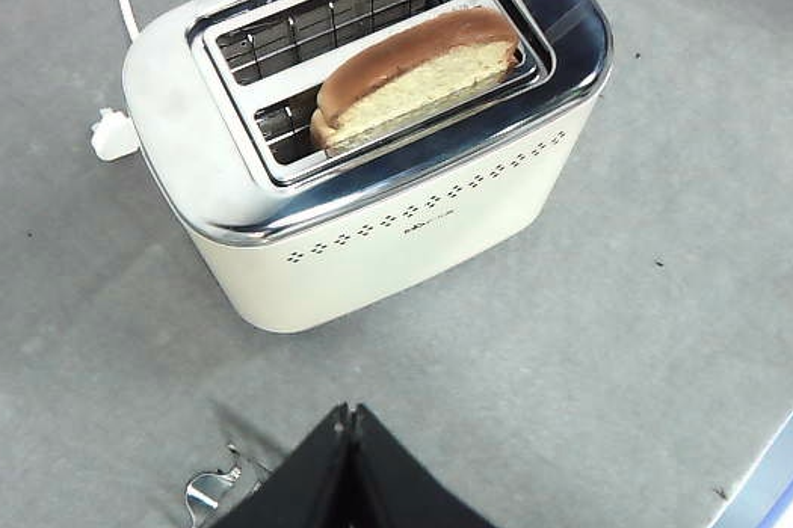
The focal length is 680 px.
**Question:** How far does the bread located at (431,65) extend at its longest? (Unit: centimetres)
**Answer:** 10.1

